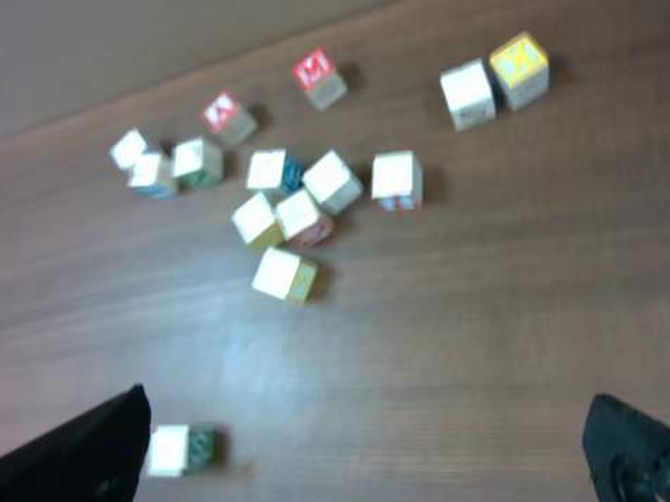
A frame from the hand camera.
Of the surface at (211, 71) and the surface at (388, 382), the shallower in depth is the surface at (388, 382).
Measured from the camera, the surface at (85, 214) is 19.3 inches away.
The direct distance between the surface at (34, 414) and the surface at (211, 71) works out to 14.6 inches.
